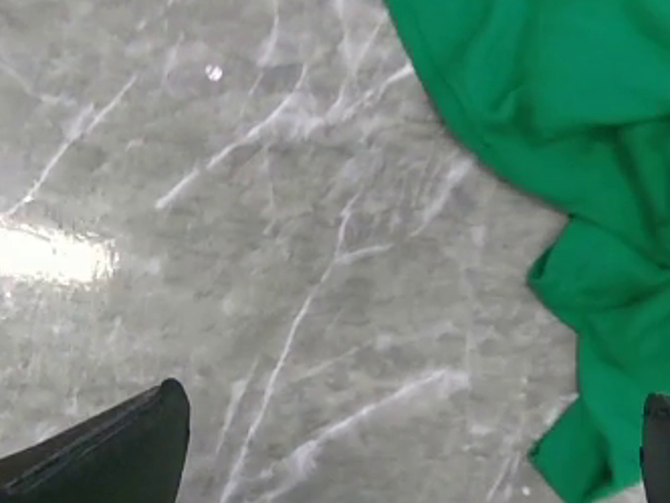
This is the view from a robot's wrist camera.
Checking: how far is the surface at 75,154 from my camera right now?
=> About 35.4 cm from the camera.
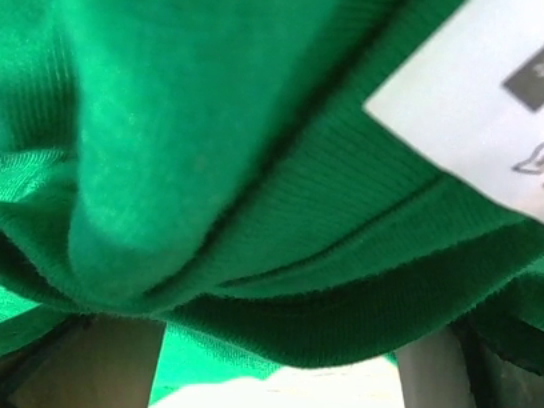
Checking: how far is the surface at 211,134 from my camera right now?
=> About 5.6 cm from the camera.
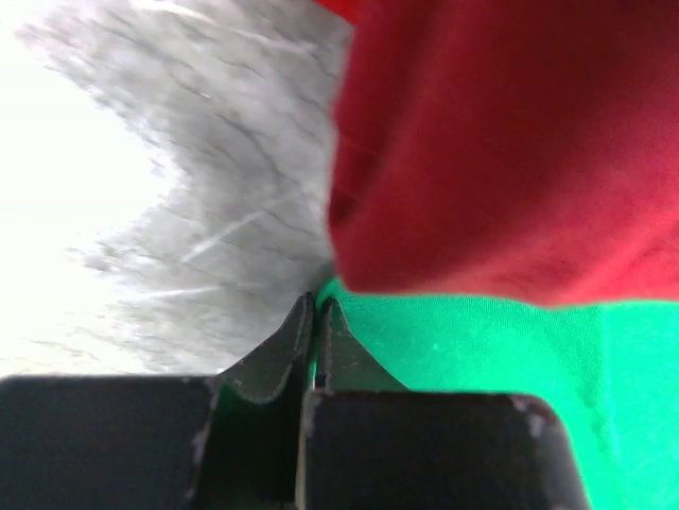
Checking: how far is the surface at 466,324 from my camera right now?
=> About 17.7 cm from the camera.
